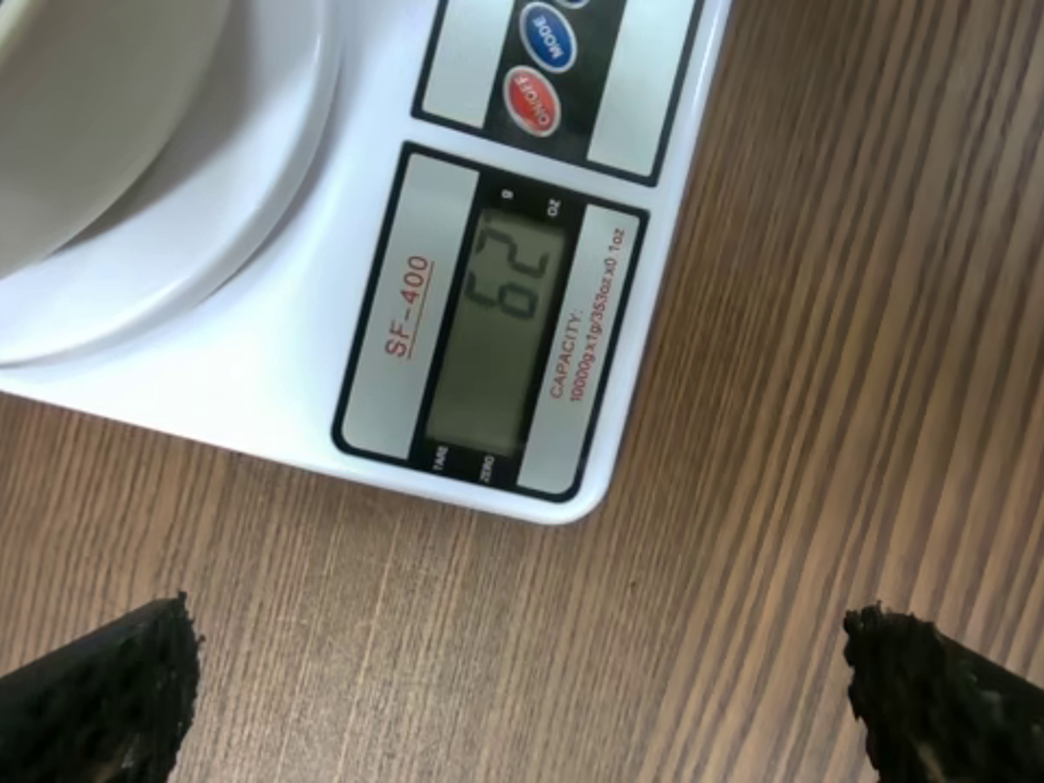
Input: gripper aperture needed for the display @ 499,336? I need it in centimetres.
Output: 2.0 centimetres
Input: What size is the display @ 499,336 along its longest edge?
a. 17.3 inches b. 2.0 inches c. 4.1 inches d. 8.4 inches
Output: b
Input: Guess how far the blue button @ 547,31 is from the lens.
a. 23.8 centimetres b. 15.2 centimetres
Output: b
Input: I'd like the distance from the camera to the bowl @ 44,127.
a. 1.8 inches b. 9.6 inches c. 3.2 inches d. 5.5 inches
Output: c
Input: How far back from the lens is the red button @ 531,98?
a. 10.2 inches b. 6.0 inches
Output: b
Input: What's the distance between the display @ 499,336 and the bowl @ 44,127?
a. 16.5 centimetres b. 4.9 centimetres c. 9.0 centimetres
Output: c
